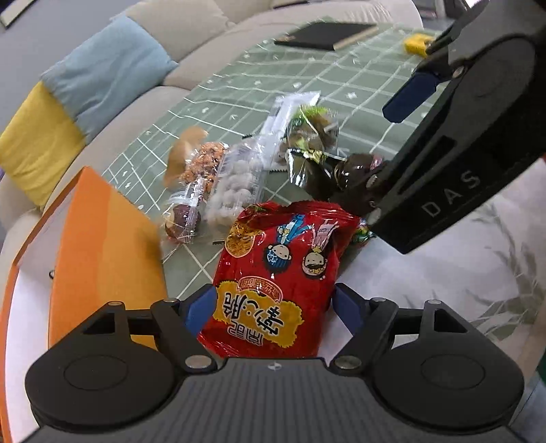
- farther from camera: the spot at pixel (120, 115) or the spot at pixel (152, 192)? Tell me briefly.
- the spot at pixel (120, 115)
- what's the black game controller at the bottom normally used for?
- It's used for controlling video games.
- Camera-to-spot at pixel (105, 321) range? Tell me briefly.
- About 7.7cm.
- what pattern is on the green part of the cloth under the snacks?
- a grid of thin white lines
- How far does the red snack bag at pixel (276, 276) lie from the point of view of this shot? Tell me briefly.
- 15.3cm, roughly.
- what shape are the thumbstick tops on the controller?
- round
